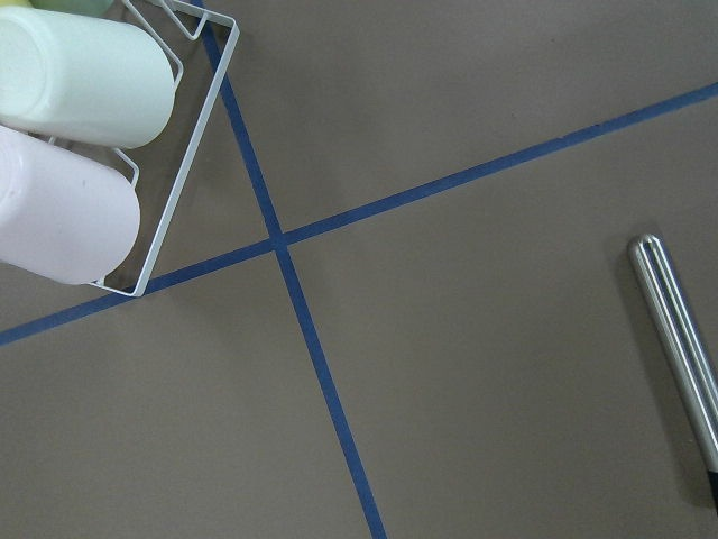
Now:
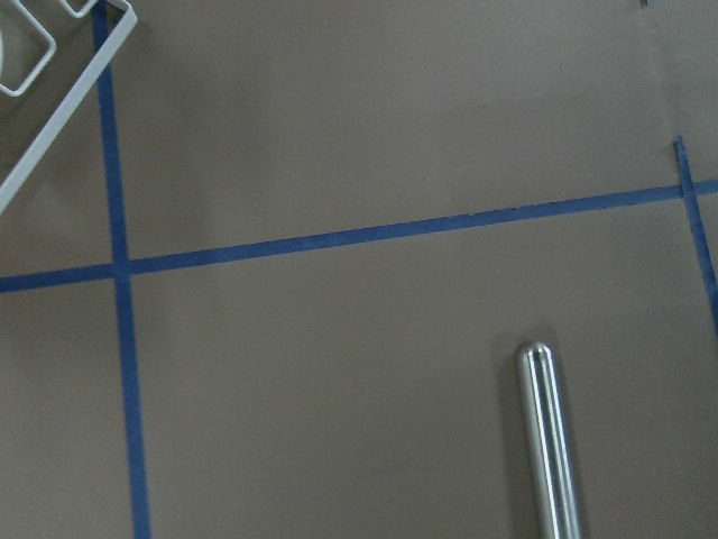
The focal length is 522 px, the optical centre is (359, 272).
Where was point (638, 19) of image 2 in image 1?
out of view
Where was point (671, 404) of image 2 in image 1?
out of view
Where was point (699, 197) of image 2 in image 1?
out of view
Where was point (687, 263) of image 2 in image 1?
out of view
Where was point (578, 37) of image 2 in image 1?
out of view
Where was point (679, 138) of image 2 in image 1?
out of view
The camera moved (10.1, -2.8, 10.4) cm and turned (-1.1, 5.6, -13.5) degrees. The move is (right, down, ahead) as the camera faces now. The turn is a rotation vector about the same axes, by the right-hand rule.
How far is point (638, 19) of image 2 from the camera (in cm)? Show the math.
Same point in image 1: out of view, so can't triangulate
Estimated depth: about 34.4 cm
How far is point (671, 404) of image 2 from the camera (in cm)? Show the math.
Same point in image 1: out of view, so can't triangulate
Estimated depth: about 32.7 cm
